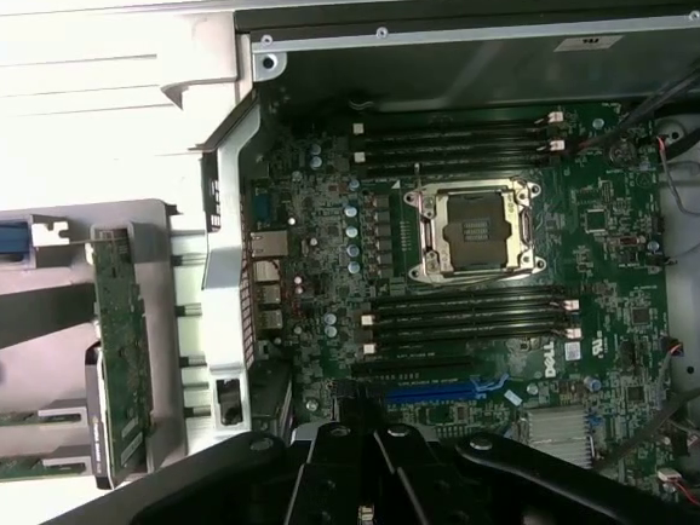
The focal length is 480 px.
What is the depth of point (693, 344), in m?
0.357
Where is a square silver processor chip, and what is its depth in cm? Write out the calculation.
Location: (475, 221)
Edges: (421, 234), (532, 229)
Size in pixels = sqrt((532 - 421)^2 + (234 - 229)^2) = 111 px
True size ≈ 8.3 cm
Depth = focal length * true size / size in pixels = 480 * 8.3 / 111 = 35.9 cm
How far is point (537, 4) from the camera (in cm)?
22.4
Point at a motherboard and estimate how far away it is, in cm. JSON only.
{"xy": [459, 264], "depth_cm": 35.2}
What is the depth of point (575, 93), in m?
0.344
